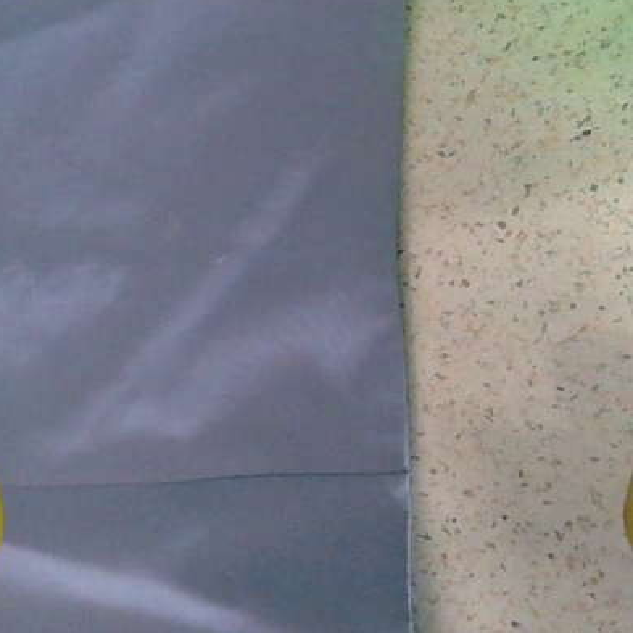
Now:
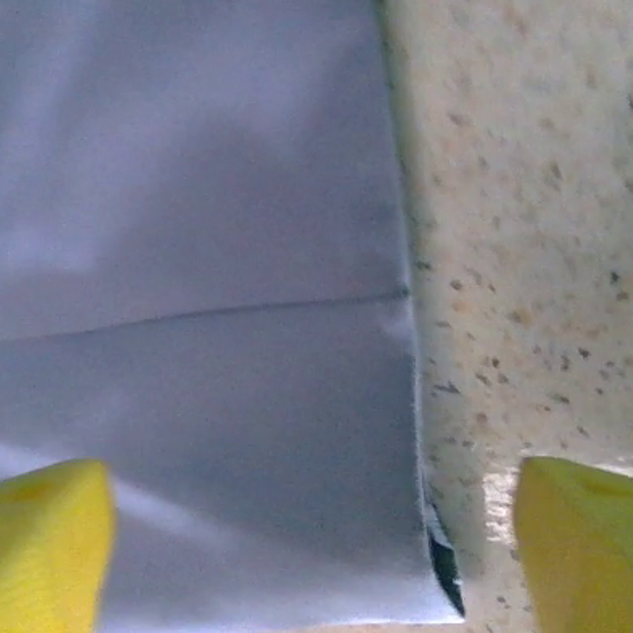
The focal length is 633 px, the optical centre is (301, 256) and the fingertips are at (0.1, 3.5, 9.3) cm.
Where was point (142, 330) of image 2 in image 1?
[222, 484]
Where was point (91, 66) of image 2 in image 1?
[219, 312]
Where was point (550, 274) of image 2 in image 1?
[486, 469]
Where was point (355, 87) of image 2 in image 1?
[386, 352]
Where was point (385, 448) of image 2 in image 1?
[386, 572]
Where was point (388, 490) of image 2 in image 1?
[386, 602]
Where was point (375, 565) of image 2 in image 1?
out of view
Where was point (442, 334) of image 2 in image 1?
[422, 500]
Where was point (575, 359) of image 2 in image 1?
[499, 521]
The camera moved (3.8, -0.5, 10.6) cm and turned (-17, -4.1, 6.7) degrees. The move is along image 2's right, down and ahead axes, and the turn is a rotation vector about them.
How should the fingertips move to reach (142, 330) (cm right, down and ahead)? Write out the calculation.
Match in image 1: (222, 484)
Lens distortion: small
With the camera's turn undone = (222, 484) rotated by (17, 4.1, -6.7) degrees = (286, 291)
Shift in x = 286 - 142 = 144 px
Pixels from centre = 286 - 301 = -15 px
Depth = (focal length * move right - pixels from centre * move ahead) / shift = (633 * 3.8 - (-15) * 10.6) / 144 = (2405.4 - (-159)) / 144 = 2564.4 / 144 = 17.8 cm
Right of the camera = (x - centre x) * depth / focal length = (142 - 301) * 17.8 / 633 = -4.5 cm
Down from the camera = (y - centre y) * depth / focal length = (330 - 256) * 17.8 / 633 = 2.1 cm
Offset = (right, down, depth) - fingertips = (-4.5, 2.1, 17.8) - (0.1, 3.5, 9.3) = (-4.6, -1.4, 8.5) cm
Would closing now pinch that exact spot? no
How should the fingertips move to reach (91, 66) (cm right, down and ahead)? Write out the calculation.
Match in image 1: (219, 312)
Lens distortion: small
With the camera's turn undone = (219, 312) rotated by (17, 4.1, -6.7) degrees = (260, 129)
Shift in x = 260 - 91 = 169 px
Pixels from centre = 260 - 301 = -41 px
Depth = (focal length * move right - pixels from centre * move ahead) / shift = (633 * 3.8 - (-41) * 10.6) / 169 = (2405.4 - (-434.6)) / 169 = 2840 / 169 = 16.8 cm
Right of the camera = (x - centre x) * depth / focal length = (91 - 301) * 16.8 / 633 = -5.6 cm
Down from the camera = (y - centre y) * depth / focal length = (66 - 256) * 16.8 / 633 = -5.0 cm
Offset = (right, down, depth) - fingertips = (-5.6, -5.0, 16.8) - (0.1, 3.5, 9.3) = (-5.7, -8.5, 7.5) cm
Would closing now pinch that exact spot? no
